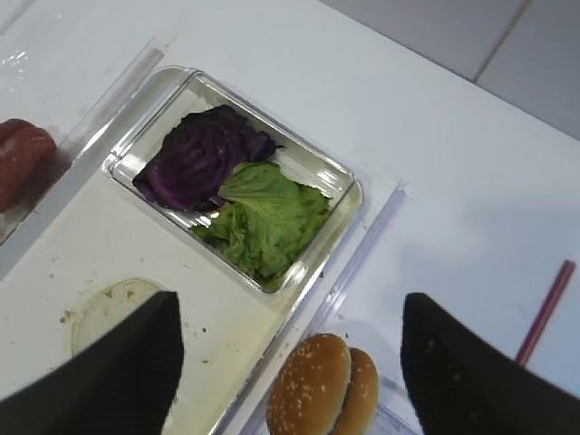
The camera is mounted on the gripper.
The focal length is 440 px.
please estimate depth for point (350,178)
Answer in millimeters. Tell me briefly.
The camera is separated from point (350,178) by 436 millimeters.
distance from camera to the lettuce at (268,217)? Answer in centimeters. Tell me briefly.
In this image, the depth of the lettuce at (268,217) is roughly 40.2 centimeters.
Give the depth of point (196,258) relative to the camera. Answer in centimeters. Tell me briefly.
The z-distance from the camera to point (196,258) is 42.8 centimeters.
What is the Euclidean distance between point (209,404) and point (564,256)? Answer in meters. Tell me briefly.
The Euclidean distance from point (209,404) to point (564,256) measures 0.358 meters.
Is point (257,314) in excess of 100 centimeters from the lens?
no
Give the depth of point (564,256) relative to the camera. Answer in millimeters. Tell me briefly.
In camera coordinates, point (564,256) has a depth of 430 millimeters.
